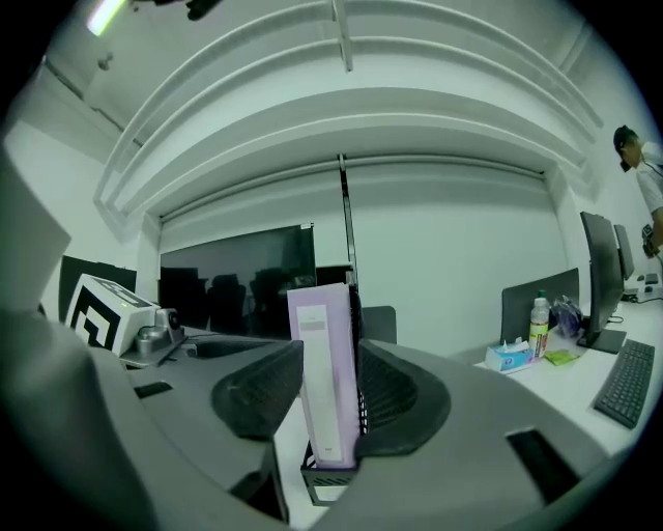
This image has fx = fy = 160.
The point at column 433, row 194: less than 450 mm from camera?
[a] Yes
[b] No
[b]
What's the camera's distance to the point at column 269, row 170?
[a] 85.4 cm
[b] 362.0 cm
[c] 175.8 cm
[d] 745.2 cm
[a]
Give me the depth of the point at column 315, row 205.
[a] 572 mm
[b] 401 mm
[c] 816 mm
[c]
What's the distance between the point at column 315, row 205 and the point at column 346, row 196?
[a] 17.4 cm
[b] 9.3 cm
[a]
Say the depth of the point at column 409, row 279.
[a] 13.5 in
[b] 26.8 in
[b]
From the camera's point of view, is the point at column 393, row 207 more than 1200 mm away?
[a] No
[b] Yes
[a]
